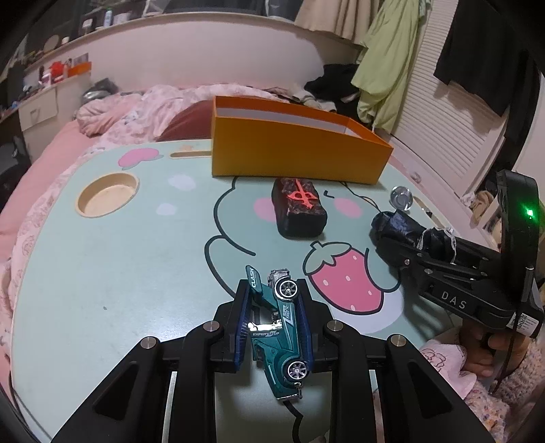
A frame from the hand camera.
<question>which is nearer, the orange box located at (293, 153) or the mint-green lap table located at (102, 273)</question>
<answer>The closer one is the mint-green lap table.</answer>
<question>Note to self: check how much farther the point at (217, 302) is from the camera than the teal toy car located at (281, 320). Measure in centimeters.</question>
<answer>Around 2.9 cm, I think.</answer>
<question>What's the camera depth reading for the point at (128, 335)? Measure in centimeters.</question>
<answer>Estimated at 9.3 cm.</answer>
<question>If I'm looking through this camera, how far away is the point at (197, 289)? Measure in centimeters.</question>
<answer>Close to 12.6 cm.</answer>
